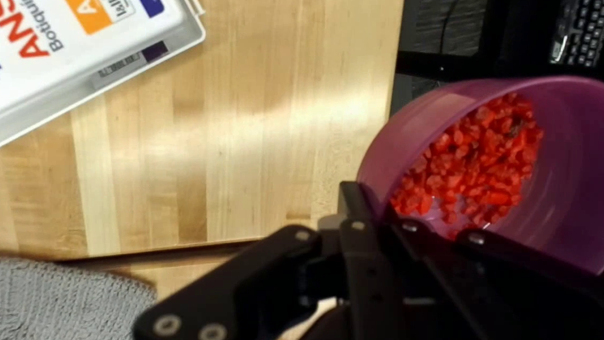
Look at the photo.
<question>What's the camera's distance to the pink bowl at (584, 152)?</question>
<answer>About 19.5 cm from the camera.</answer>
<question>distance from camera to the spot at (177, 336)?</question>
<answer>The depth is 8.0 cm.</answer>
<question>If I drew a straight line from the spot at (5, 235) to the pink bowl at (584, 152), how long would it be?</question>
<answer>~41.5 cm</answer>
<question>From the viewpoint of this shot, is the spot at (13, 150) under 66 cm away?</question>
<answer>yes</answer>
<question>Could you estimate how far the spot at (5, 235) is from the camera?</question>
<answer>The spot at (5, 235) sits about 32.6 cm away.</answer>
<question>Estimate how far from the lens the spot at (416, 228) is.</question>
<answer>Depth: 12.7 cm.</answer>
